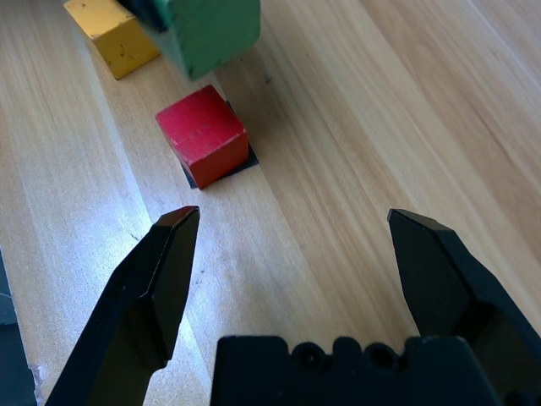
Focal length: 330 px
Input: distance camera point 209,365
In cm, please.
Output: 18.5 cm
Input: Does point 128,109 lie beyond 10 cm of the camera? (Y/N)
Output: Y
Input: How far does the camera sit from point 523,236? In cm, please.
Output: 21.0 cm
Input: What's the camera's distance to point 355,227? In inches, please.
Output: 8.4 in
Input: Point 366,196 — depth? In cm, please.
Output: 22.0 cm
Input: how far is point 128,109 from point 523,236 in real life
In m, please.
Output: 0.280 m
